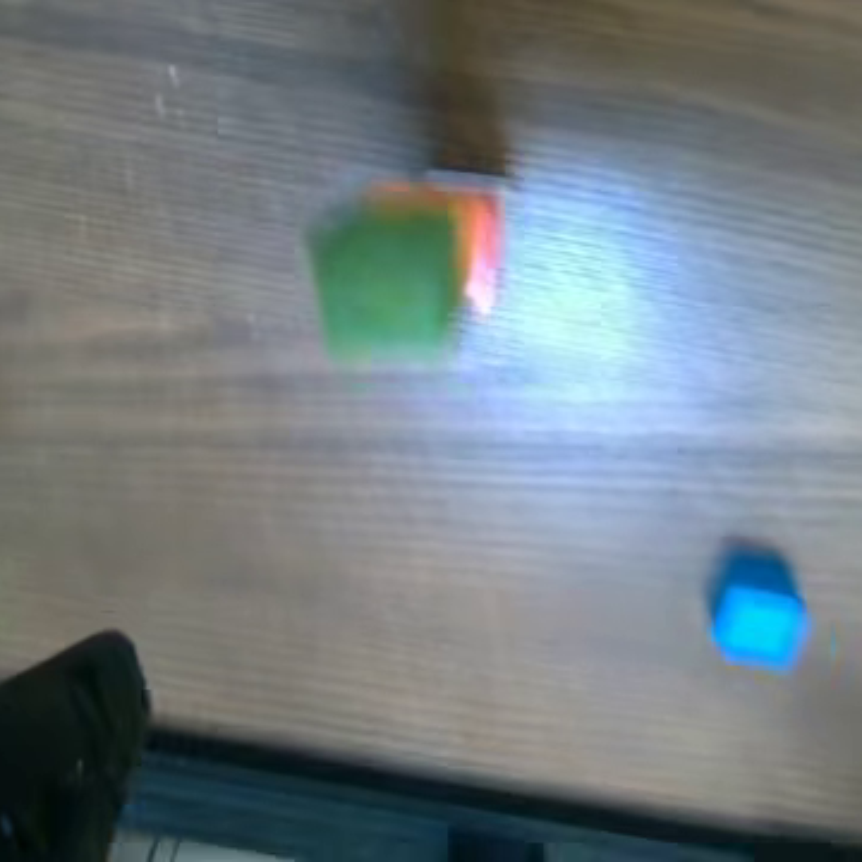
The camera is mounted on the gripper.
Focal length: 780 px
For the blue cube at pixel (x=760, y=626), what's the left/right correction for the gripper?
A) left: 7.1 centimeters B) right: 7.1 centimeters

B

how much further forward from the fingertips to the blue cube at pixel (x=760, y=626)
A) 58.3 centimeters B) 128.0 centimeters C) 12.1 centimeters D) 26.5 centimeters

C

